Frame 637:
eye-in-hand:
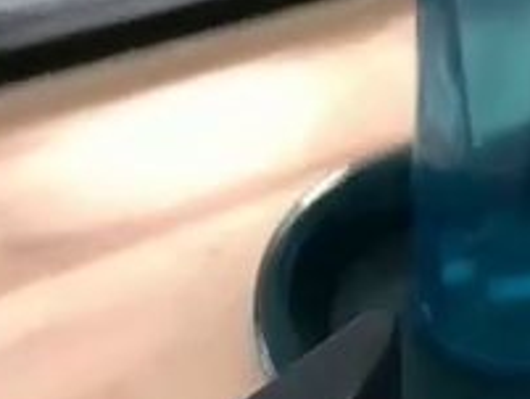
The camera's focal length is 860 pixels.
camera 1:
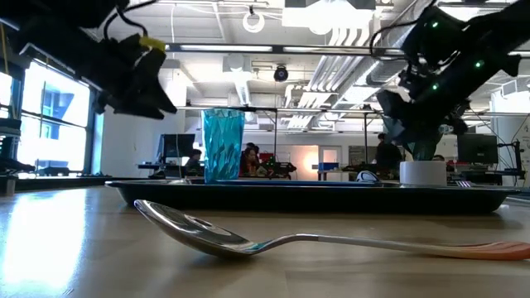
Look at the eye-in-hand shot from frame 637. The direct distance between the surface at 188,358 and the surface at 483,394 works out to 0.09m.
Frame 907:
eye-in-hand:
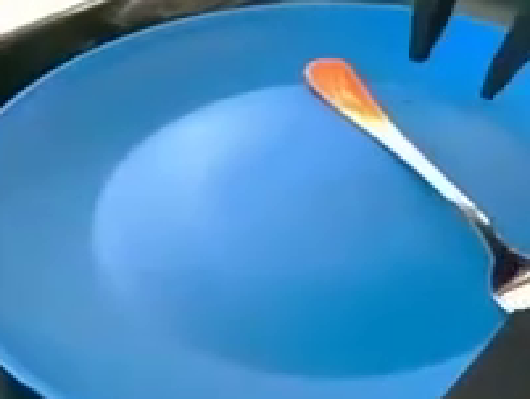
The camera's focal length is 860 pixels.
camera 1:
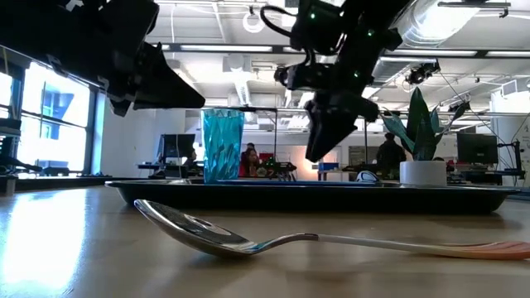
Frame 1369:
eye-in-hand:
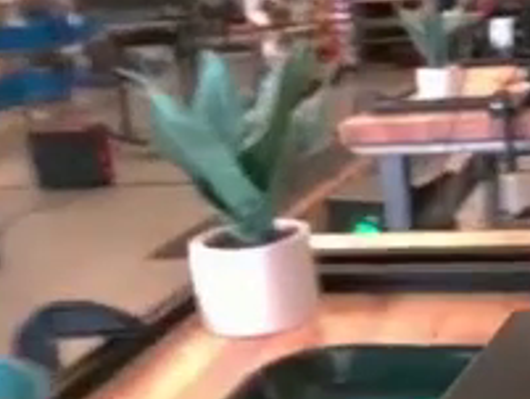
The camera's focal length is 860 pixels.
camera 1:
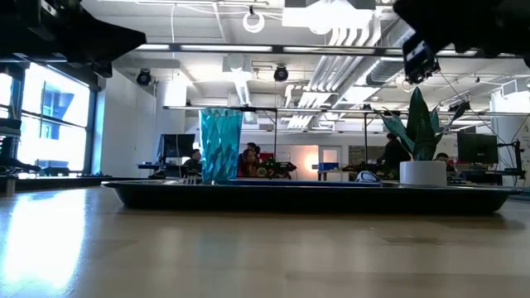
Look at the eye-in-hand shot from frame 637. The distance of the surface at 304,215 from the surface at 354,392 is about 0.21m.
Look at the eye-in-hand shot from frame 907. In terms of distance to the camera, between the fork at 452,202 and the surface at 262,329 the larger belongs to the fork at 452,202.
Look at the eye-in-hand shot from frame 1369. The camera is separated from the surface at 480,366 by 0.08m.
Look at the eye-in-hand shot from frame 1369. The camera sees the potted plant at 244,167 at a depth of 0.70m.
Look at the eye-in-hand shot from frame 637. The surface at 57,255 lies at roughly 0.30m from the camera.
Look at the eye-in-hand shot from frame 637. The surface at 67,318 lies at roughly 0.29m from the camera.
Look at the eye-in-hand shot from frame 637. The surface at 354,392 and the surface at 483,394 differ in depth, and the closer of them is the surface at 354,392.
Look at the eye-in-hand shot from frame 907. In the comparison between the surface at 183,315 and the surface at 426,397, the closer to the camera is the surface at 426,397.
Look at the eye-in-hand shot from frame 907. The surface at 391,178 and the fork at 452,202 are 0.03m apart.
